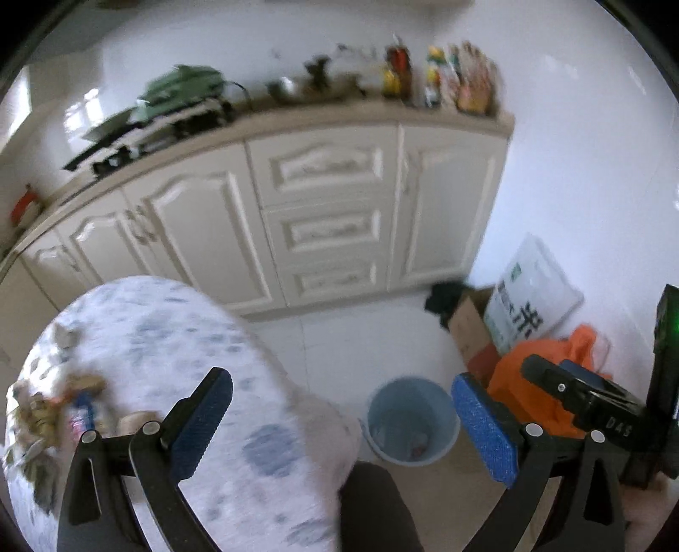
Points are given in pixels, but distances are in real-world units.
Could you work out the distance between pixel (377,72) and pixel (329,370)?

The distance separating pixel (377,72) and pixel (329,370) is roughly 47.0 inches.

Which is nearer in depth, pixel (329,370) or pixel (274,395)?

Of pixel (329,370) and pixel (274,395), the lower depth value goes to pixel (274,395).

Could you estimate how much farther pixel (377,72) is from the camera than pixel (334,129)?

The additional distance from the camera to pixel (377,72), beyond pixel (334,129), is 8.6 inches.

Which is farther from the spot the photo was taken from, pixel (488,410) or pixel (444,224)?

In terms of distance to the camera, between pixel (488,410) and pixel (444,224) the larger belongs to pixel (444,224).

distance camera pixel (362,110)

From where the picture was taken, pixel (362,110) is about 21.0 inches away.

